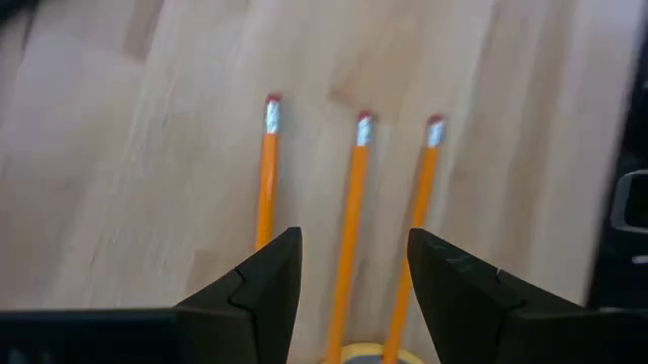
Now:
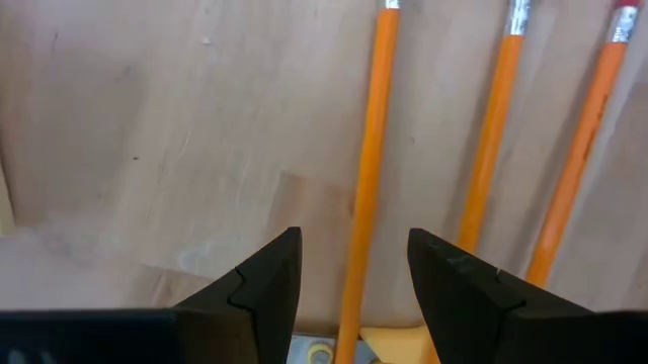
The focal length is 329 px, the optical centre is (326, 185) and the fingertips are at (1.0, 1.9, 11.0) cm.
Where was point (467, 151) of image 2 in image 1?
[339, 225]
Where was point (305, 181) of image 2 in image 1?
[214, 257]
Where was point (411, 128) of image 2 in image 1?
[294, 212]
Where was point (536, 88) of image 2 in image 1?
[384, 174]
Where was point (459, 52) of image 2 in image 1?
[325, 156]
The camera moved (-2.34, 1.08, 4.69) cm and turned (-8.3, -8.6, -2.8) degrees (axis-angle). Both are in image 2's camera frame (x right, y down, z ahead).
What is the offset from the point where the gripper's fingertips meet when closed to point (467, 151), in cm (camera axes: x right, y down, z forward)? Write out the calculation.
In image 1: (339, 225)
Lens distortion: small
With the camera's turn undone = (339, 225) rotated by (8.3, 8.6, 2.8) degrees = (388, 179)
Shift in x = 388 - 467 = -79 px
Pixels from centre = 388 - 326 = 62 px
Depth = (focal length * move right - pixels from centre * move ahead) / shift = (329 * (-2.34) - 62 * 4.69) / (-79) = (-769.86 - 290.78) / (-79) = -1060.64 / (-79) = 13.4 cm
Right of the camera = (x - centre x) * depth / focal length = (467 - 326) * 13.4 / 329 = 5.7 cm
Down from the camera = (y - centre y) * depth / focal length = (151 - 185) * 13.4 / 329 = -1.4 cm
From the fingertips = (right, down, depth) - fingertips = (5.7, -1.4, 13.4) - (1.0, 1.9, 11.0) = (4.7, -3.3, 2.4) cm
Between the fingers? no
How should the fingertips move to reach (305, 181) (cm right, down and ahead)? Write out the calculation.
In image 1: (214, 257)
Lens distortion: small
With the camera's turn undone = (214, 257) rotated by (8.3, 8.6, 2.8) degrees = (266, 202)
Shift in x = 266 - 305 = -39 px
Pixels from centre = 266 - 326 = -60 px
Depth = (focal length * move right - pixels from centre * move ahead) / shift = (329 * (-2.34) - (-60) * 4.69) / (-39) = (-769.86 - (-281.4)) / (-39) = -488.46 / (-39) = 12.5 cm
Right of the camera = (x - centre x) * depth / focal length = (305 - 326) * 12.5 / 329 = -0.8 cm
Down from the camera = (y - centre y) * depth / focal length = (181 - 185) * 12.5 / 329 = -0.2 cm
From the fingertips = (right, down, depth) - fingertips = (-0.8, -0.2, 12.5) - (1.0, 1.9, 11.0) = (-1.8, -2.1, 1.5) cm
Between the fingers? no
